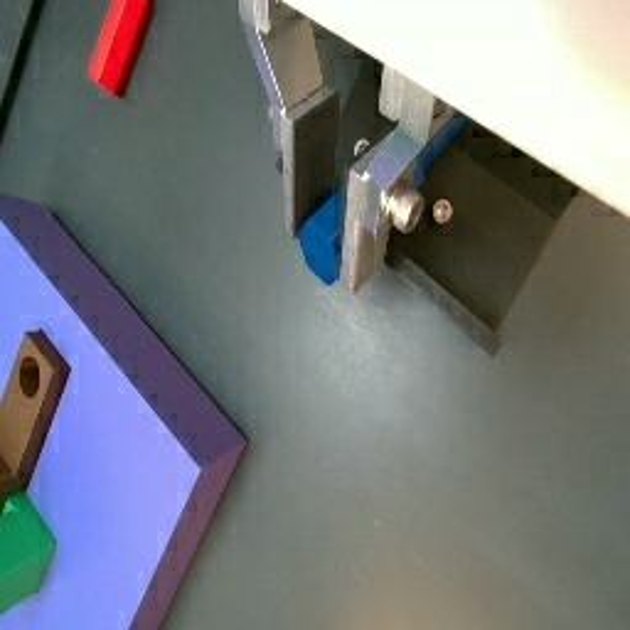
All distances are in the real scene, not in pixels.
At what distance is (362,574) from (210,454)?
0.104 metres

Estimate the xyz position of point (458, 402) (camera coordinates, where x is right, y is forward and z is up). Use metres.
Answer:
(0.082, 0.207, -0.034)

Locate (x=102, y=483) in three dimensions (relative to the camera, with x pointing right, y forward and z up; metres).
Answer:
(-0.120, 0.223, -0.073)

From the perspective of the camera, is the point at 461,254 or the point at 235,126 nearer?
the point at 461,254

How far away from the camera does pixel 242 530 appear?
0.828 feet

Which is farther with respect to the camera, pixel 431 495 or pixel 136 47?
pixel 136 47

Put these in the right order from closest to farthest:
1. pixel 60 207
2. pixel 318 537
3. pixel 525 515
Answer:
pixel 525 515, pixel 318 537, pixel 60 207

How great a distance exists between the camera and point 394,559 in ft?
0.717

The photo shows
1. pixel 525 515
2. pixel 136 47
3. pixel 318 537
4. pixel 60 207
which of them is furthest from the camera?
pixel 60 207

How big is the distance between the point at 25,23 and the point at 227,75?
19.7cm

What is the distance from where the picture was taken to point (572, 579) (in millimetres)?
189

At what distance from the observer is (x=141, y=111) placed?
28.1cm

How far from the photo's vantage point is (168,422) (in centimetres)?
21.1

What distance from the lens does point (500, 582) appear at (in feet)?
0.655

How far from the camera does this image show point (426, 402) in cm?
21.2

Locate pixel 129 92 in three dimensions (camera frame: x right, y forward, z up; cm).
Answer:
(-13.3, 28.5, 12.6)

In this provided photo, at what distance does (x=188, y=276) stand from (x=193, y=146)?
0.068 meters

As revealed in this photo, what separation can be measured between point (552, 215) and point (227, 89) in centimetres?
20.1

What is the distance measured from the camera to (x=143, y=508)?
0.213 meters

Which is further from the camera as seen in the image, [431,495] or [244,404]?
[244,404]

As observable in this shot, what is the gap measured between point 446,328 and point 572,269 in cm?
6.3

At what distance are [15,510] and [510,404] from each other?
293mm

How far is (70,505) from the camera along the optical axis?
233 mm
